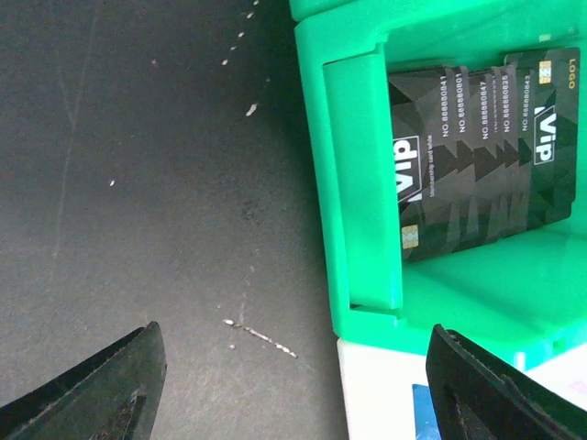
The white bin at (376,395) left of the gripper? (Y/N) N
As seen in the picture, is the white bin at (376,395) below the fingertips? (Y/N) Y
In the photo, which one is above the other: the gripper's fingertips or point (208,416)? the gripper's fingertips
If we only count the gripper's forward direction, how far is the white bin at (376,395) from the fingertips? 3.0 centimeters
